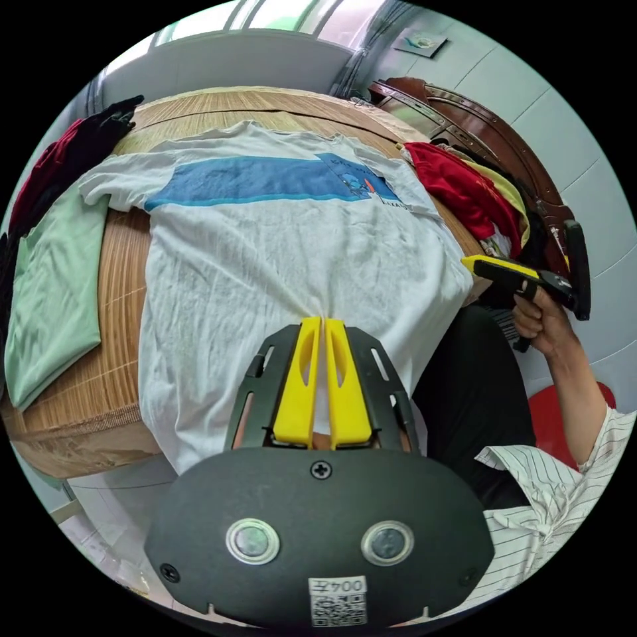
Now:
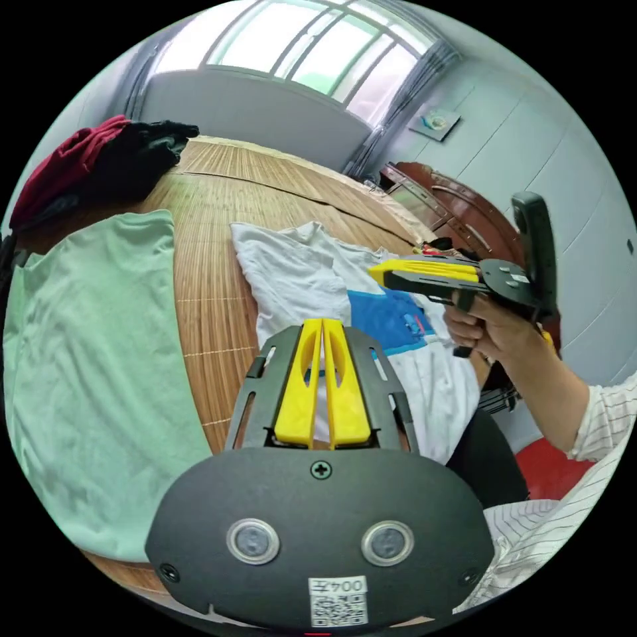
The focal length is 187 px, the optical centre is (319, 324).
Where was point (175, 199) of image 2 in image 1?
[127, 148]
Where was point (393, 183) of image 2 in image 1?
[384, 97]
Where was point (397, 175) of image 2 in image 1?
[387, 89]
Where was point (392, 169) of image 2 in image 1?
[381, 85]
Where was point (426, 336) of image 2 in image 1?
[379, 197]
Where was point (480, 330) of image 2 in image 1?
moved
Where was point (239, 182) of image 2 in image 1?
[185, 118]
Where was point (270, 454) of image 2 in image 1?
on the gripper
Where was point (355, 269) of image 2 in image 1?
[286, 145]
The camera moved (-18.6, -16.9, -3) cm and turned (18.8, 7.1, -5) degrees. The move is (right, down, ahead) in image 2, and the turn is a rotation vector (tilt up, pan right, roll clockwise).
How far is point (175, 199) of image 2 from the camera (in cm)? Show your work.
Match in image 1: (127, 148)
Lens distortion: too large to triangulate
Estimated depth ≈ 29.6 cm
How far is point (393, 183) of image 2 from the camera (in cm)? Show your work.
Match in image 1: (384, 97)
Lens distortion: too large to triangulate
Estimated depth ≈ 169.5 cm
